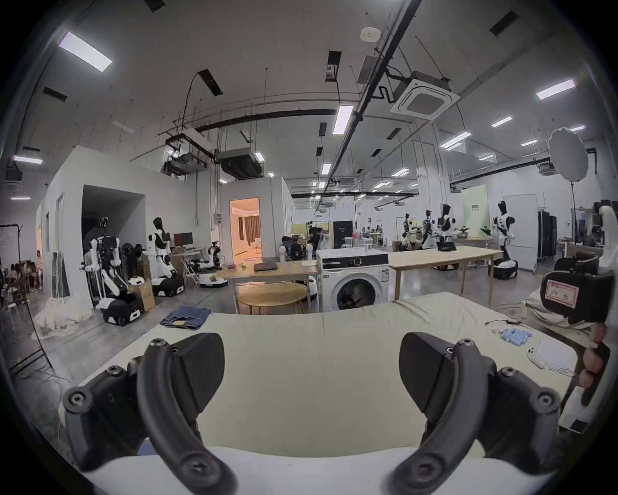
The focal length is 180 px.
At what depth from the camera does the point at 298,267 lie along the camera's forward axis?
1725 mm

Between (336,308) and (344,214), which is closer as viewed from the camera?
(336,308)

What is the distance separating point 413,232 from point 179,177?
8662mm

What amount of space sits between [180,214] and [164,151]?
2.21 metres

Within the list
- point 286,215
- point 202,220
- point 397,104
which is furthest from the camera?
point 286,215

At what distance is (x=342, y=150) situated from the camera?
5.54 m

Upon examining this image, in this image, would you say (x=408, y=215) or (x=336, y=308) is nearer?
(x=336, y=308)

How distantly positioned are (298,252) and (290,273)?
4.377 feet

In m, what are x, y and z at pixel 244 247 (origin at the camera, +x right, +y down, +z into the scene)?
(-2.470, -0.030, 6.738)

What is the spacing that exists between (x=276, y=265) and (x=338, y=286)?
65.8cm

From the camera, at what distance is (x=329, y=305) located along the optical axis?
1.50 metres

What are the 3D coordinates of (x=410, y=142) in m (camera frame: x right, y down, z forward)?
(4.126, -4.290, 5.924)

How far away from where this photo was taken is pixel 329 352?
26.41 inches

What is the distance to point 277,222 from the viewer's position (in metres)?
6.37

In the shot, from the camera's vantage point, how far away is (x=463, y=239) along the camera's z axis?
359.0 centimetres

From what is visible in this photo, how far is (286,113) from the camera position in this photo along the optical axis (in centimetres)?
329.5

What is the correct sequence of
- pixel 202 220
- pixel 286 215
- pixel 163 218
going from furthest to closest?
pixel 286 215, pixel 202 220, pixel 163 218

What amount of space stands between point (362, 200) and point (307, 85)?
219.62 inches

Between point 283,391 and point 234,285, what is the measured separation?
1.45m

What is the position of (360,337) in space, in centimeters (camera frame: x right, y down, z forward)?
(23.2, 41.1, 75.7)

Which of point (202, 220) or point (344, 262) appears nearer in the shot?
point (344, 262)

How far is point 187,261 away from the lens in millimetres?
3863

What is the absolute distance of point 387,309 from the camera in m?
1.01
